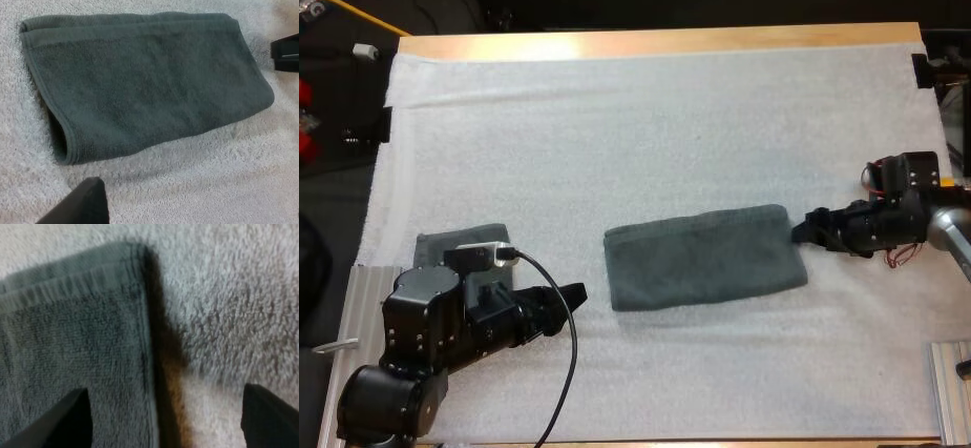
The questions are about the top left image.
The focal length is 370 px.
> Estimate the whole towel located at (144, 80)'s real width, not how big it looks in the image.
5.5in, roughly.
